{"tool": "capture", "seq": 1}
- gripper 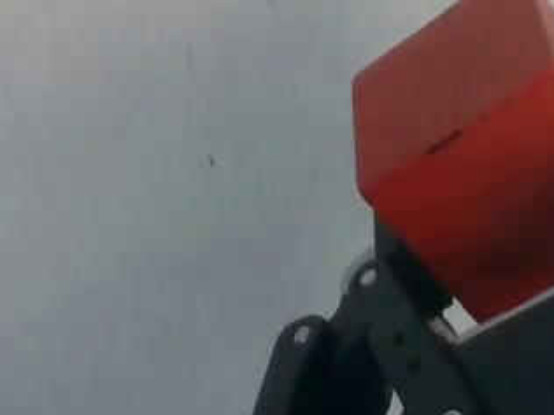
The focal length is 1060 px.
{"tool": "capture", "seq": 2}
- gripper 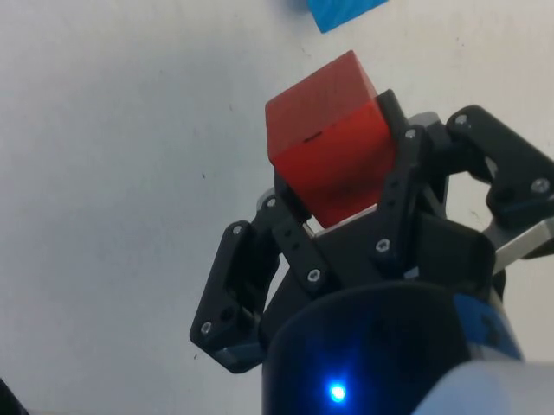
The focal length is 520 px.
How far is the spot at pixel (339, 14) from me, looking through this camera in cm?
approx. 33.4 centimeters
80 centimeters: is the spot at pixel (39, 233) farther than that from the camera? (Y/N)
N
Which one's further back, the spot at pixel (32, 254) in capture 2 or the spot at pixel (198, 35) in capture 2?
the spot at pixel (32, 254) in capture 2
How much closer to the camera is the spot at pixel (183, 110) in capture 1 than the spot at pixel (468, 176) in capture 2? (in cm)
6.4 centimeters
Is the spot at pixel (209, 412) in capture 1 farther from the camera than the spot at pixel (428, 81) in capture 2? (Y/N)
Y
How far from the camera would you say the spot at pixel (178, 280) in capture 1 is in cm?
approx. 45.4 centimeters
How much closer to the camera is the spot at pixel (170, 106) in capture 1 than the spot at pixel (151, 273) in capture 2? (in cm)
11.1 centimeters
